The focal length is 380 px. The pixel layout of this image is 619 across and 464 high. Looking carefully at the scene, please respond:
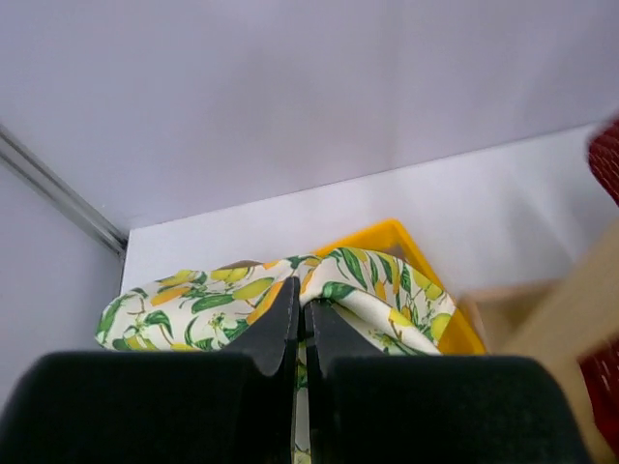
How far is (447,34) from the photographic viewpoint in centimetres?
51.5

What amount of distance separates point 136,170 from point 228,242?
0.201 meters

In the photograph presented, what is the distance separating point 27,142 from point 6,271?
195mm

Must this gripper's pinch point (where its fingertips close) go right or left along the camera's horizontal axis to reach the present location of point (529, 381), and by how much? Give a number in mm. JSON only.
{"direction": "right", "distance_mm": 21}

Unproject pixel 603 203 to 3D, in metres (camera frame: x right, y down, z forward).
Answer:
(0.481, -0.053, 0.614)

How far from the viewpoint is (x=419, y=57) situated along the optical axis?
1.770 ft

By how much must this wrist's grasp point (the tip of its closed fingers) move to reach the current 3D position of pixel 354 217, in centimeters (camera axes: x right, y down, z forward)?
(8.1, -5.1, 53.9)

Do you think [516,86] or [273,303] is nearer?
[273,303]

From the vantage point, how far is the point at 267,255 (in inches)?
26.70

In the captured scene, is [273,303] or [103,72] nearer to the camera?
[273,303]

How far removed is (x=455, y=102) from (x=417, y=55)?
12.3 cm

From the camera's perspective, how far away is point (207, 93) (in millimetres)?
539

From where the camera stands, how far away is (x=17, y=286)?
53.6 cm

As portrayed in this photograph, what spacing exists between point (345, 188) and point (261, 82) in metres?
0.268

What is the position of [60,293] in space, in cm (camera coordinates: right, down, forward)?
(-41.2, 9.5, 61.4)

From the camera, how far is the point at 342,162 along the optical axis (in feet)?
2.287

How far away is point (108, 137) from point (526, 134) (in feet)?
2.401

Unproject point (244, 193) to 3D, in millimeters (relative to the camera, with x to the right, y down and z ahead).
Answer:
(-128, -80, 727)

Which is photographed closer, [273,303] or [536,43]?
[273,303]

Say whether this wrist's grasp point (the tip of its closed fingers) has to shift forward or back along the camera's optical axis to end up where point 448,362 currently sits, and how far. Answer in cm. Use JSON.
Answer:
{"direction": "back", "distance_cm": 11.5}

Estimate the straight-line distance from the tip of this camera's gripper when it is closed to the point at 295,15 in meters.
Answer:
0.435

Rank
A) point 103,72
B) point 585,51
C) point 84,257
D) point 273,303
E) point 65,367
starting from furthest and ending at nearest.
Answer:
point 84,257, point 585,51, point 103,72, point 273,303, point 65,367

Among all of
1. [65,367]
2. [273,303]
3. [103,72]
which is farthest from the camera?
[103,72]

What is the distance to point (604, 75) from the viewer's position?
0.616 m

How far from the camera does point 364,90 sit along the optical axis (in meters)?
0.573

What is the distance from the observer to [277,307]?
106 mm

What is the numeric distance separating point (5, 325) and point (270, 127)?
46.8 cm
